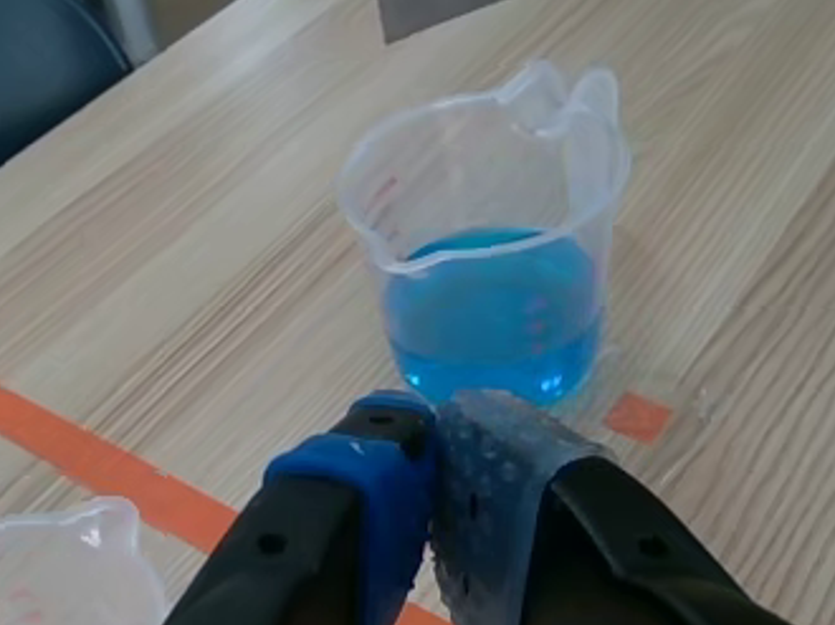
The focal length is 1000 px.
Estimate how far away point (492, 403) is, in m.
0.108
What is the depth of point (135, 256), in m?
0.476
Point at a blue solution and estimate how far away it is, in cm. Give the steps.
Position in the image: (512, 322)
Edges: (394, 352), (600, 312)
Size in the image = √((600 − 394)² + (352 − 312)²) = 210 px
Physical size ≈ 7.1 cm
Distance = focal length × physical size ÷ size in the image = 1000 × 7.1 ÷ 210 = 33.8 cm
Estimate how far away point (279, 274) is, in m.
0.446
